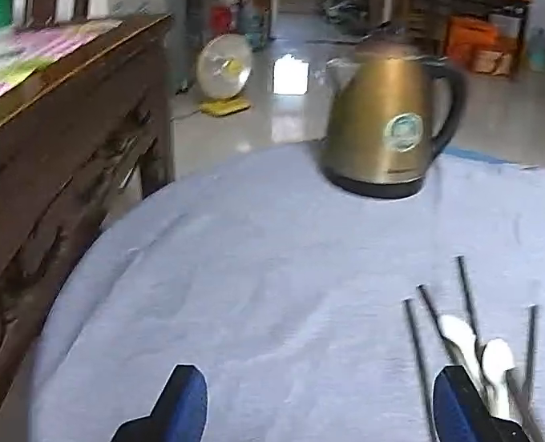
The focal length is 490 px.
The z-distance from the camera to the surface at (159, 50) is 84.8 centimetres.
In the depth comparison of the surface at (91, 356) and the surface at (78, 34), the closer one is the surface at (91, 356).
The distance from the camera to the surface at (425, 60) is 63.2 centimetres.
The surface at (300, 53) has a depth from the camera of 397.4 centimetres.
Checking the surface at (79, 415) against the surface at (42, 280), the one with less depth is the surface at (79, 415).
